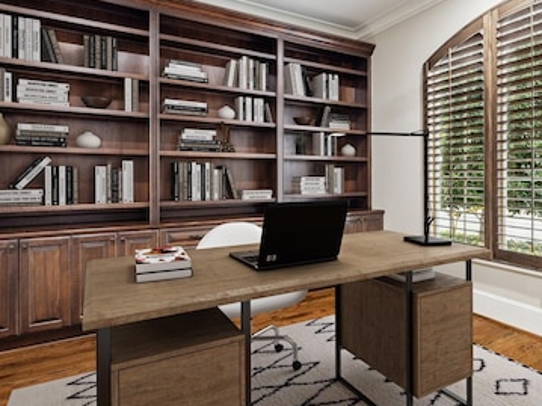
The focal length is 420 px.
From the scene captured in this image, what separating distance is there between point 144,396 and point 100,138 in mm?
2644

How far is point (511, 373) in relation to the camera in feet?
7.12

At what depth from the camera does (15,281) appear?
2973 millimetres

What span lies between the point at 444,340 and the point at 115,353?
1.25m

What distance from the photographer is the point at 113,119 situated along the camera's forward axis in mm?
3544

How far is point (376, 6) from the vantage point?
3735 millimetres

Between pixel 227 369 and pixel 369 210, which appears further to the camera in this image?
pixel 369 210

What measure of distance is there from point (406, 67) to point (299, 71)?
1.02 metres

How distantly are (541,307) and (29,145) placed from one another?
3637mm

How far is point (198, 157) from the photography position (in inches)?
146

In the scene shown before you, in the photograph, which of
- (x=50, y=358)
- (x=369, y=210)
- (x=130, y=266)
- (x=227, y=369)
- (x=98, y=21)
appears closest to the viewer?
(x=227, y=369)

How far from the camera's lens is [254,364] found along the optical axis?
102 inches

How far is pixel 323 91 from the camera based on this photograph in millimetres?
4082

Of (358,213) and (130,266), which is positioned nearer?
(130,266)

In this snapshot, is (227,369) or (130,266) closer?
(227,369)

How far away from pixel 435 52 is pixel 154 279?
9.89 feet

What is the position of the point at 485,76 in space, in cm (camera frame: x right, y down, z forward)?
(162, -96, 287)

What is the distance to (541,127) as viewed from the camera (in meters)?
2.46

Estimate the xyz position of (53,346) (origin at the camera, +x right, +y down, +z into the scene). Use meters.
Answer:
(-1.34, 0.91, 3.11)

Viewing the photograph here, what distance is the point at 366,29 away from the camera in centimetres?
421

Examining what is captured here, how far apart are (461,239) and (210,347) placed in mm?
2520

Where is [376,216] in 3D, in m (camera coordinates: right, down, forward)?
(1.09, 0.14, 4.15)

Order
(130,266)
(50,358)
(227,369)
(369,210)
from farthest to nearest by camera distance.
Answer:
(369,210), (50,358), (130,266), (227,369)
